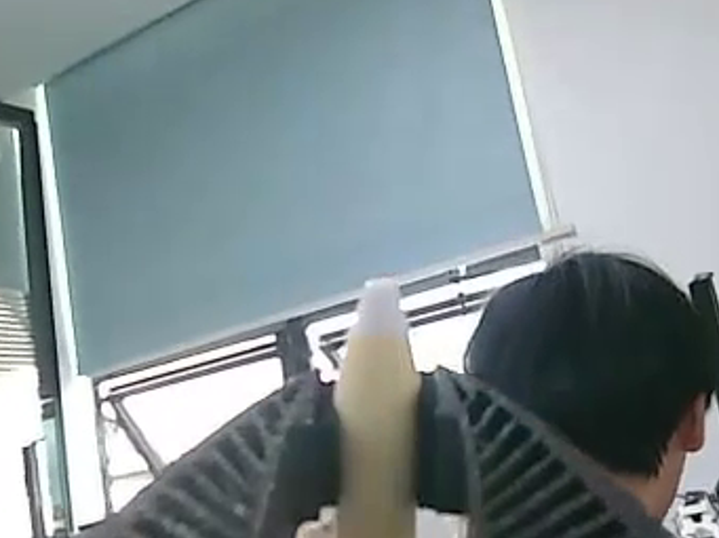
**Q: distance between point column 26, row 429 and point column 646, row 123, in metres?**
2.328 m

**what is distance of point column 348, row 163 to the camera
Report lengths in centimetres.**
264.2 cm

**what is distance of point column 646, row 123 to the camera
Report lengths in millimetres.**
2047 mm

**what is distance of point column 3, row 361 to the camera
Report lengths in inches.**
132.5 in

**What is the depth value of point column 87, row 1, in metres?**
2.957 m

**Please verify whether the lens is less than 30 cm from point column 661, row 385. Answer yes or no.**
no

